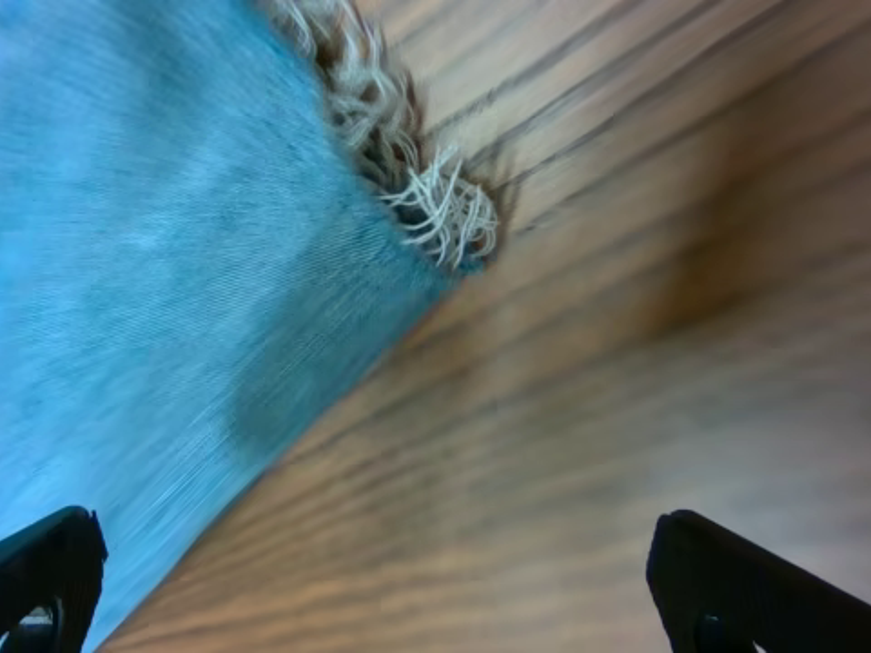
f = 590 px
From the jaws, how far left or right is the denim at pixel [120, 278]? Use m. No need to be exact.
0.07 left
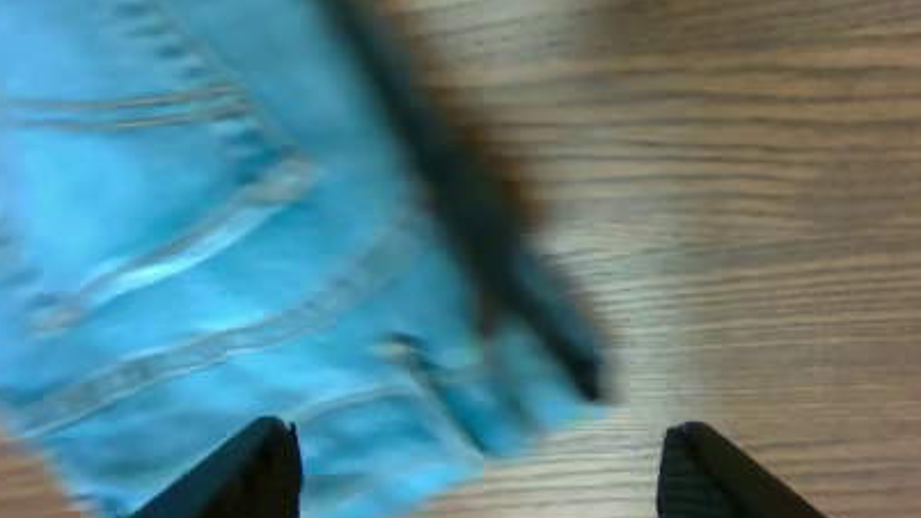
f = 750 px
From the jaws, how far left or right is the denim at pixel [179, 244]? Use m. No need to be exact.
0.10 left
